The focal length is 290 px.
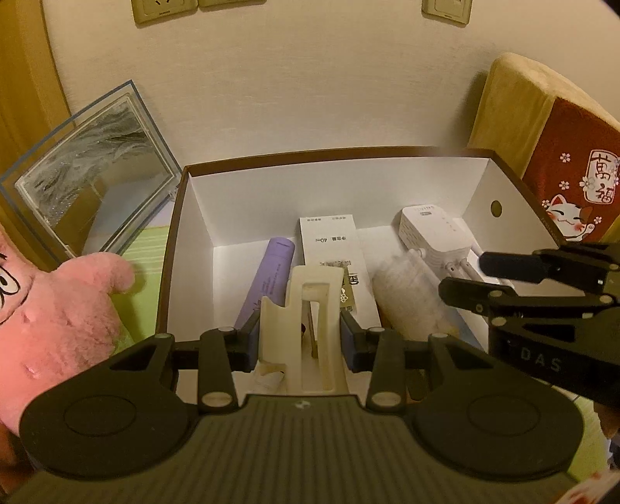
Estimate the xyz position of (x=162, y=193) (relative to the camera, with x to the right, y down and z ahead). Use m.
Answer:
(-0.194, -0.074, 0.362)

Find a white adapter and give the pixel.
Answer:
[434, 229]

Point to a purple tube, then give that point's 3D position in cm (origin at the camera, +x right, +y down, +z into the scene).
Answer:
[267, 278], at (-3.4, 3.1, 27.7)

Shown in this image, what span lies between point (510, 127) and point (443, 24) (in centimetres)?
18.3

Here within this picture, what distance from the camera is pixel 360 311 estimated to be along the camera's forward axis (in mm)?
240

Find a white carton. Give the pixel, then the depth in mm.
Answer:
[333,248], 281 mm

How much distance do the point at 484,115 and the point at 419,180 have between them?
205 millimetres

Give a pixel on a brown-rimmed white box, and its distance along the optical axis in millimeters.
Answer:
(310, 156), 253 millimeters

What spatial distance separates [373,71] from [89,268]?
1.378 ft

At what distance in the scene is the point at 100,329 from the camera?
174 mm

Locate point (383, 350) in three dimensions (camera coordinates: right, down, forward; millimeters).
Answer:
(26, 33, 86)

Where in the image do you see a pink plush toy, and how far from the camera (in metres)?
(59, 318), 0.142 metres

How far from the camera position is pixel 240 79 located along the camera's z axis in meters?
0.333

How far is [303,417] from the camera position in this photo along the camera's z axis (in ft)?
0.179

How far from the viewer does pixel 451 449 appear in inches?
1.58

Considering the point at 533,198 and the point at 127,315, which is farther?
the point at 127,315

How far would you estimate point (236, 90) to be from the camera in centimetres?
34.4

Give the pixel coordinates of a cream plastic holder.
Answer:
(310,309)

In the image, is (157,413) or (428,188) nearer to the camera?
(157,413)

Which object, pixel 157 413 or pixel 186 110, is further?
pixel 186 110

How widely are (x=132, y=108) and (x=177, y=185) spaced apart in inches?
5.18

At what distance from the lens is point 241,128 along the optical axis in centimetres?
39.1

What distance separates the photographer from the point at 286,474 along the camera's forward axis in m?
0.039
